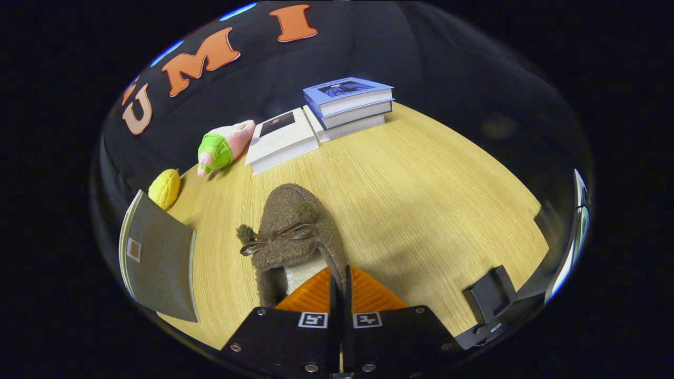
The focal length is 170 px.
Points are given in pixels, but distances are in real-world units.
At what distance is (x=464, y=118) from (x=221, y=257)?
99.2 centimetres

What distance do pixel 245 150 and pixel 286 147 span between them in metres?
0.213

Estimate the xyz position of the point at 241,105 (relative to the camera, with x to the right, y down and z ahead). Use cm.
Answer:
(-39.8, -41.8, 50.9)

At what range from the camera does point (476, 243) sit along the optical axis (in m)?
0.153

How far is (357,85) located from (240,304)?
1.762ft

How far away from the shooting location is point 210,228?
0.270m

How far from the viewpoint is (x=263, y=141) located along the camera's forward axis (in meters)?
0.373

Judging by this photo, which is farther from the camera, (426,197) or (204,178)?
(204,178)

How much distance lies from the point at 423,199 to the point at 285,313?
0.713 ft

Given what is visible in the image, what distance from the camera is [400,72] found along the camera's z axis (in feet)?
1.788

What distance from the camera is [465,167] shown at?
9.19 inches

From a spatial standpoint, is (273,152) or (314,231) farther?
(273,152)

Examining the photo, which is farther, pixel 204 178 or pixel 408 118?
pixel 204 178

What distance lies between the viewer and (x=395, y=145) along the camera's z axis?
0.311 m

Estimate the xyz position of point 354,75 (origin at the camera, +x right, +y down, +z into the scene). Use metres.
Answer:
(0.055, -0.572, 0.543)

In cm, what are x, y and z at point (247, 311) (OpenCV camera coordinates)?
(-12.8, 17.9, 15.6)

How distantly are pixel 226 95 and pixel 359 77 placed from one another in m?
0.551

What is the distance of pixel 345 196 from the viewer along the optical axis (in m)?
0.254

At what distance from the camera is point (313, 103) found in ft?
1.095

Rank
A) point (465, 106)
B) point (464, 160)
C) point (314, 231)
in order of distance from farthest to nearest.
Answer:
point (465, 106)
point (464, 160)
point (314, 231)

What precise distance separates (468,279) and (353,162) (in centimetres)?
27.2

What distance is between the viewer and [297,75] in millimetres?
489

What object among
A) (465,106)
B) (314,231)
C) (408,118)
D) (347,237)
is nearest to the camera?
(314,231)
